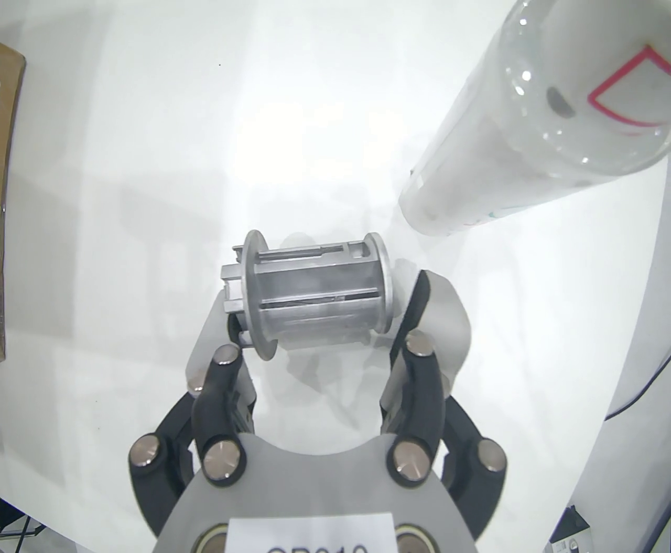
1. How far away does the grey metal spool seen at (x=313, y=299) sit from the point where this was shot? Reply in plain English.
From the lens, the grey metal spool seen at (x=313, y=299) is about 10.6 centimetres away.
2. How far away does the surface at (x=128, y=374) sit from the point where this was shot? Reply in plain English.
From the lens, the surface at (x=128, y=374) is about 15.6 centimetres away.
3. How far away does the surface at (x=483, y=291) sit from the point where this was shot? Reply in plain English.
From the lens, the surface at (x=483, y=291) is about 12.9 centimetres away.
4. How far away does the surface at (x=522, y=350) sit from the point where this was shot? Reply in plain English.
From the lens, the surface at (x=522, y=350) is about 12.9 centimetres away.
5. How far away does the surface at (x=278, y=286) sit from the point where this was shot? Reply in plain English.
From the lens, the surface at (x=278, y=286) is about 10.3 centimetres away.
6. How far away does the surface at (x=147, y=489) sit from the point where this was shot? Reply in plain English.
From the lens, the surface at (x=147, y=489) is about 6.2 centimetres away.
